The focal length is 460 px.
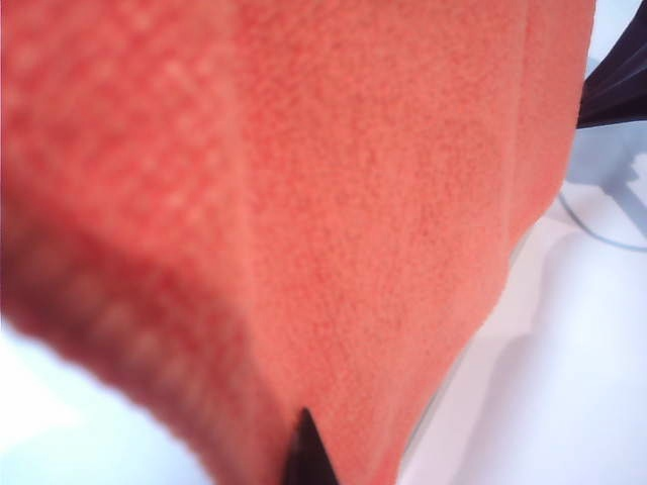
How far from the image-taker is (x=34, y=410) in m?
0.19

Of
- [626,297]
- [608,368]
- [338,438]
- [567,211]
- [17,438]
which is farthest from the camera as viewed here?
[567,211]

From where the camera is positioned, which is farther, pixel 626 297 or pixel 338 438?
pixel 626 297

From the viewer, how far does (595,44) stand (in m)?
0.42

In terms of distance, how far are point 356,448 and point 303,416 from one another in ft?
0.12

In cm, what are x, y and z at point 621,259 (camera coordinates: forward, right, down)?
(28.0, 17.5, 0.9)

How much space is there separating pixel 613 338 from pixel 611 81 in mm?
137

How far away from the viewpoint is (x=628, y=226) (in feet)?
0.97

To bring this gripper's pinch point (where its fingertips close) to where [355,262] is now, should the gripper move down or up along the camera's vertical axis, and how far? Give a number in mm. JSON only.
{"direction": "up", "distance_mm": 34}

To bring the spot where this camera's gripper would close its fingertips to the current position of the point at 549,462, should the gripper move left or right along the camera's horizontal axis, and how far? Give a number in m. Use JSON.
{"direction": "right", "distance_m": 0.107}

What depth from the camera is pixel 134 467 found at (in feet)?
0.61

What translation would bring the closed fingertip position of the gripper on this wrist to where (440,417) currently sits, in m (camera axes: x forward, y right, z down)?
(0.118, 0.059, 0.043)

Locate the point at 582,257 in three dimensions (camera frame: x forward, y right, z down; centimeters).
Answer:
(27.7, 15.1, 0.8)

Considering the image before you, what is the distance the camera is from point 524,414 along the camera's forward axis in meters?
0.22

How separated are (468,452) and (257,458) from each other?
0.520 ft

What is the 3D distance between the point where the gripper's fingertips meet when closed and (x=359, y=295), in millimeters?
31

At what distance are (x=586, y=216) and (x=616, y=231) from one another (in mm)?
19

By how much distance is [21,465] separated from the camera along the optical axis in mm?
180

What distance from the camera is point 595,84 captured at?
244 millimetres

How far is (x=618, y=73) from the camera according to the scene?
0.786 feet

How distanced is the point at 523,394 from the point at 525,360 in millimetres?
18

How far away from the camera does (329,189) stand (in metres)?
0.08

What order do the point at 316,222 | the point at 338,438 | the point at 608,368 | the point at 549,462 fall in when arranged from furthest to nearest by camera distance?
1. the point at 608,368
2. the point at 549,462
3. the point at 338,438
4. the point at 316,222

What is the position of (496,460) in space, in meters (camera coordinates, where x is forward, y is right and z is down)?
(0.205, 0.073, 0.097)

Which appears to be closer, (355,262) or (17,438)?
(355,262)

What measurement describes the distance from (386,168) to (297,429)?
0.178 ft

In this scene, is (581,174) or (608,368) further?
(581,174)
